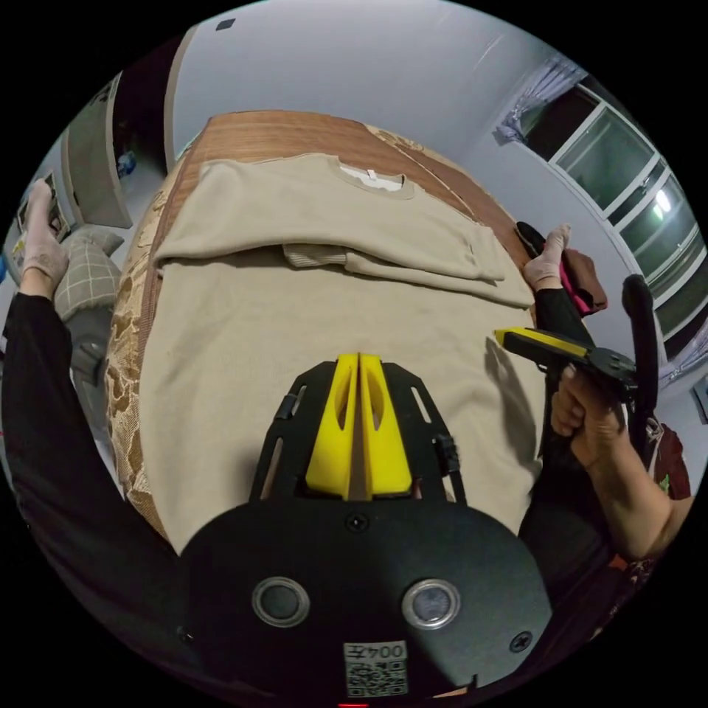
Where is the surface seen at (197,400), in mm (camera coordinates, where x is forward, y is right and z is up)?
(120, -114, -28)

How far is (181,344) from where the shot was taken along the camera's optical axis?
0.408 feet

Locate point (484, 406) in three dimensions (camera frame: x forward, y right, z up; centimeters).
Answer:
(21.2, 14.5, -5.3)

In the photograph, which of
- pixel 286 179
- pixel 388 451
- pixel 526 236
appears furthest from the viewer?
pixel 526 236

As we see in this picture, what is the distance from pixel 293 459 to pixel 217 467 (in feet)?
0.303

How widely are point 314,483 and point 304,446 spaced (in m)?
0.015

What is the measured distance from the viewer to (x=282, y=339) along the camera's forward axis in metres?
0.163

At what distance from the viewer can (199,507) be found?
0.094 m

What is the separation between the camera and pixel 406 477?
6.3 cm

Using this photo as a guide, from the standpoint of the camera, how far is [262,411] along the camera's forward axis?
0.451ft

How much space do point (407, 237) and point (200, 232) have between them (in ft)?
0.860

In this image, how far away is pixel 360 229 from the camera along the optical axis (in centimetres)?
22.5

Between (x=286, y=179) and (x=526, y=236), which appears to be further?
(x=526, y=236)

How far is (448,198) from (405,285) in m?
0.518

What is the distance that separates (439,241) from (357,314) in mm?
224

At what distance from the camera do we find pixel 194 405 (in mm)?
118

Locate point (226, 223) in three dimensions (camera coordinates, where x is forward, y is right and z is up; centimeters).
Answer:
(16.0, -13.6, 14.1)

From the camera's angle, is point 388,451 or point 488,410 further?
point 488,410

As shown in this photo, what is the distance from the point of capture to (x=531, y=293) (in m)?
0.357

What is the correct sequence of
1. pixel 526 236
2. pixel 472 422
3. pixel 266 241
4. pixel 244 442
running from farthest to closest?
1. pixel 526 236
2. pixel 472 422
3. pixel 266 241
4. pixel 244 442

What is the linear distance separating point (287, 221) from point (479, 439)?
1.006ft

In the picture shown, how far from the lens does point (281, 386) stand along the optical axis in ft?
0.489

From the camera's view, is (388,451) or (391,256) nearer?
(388,451)
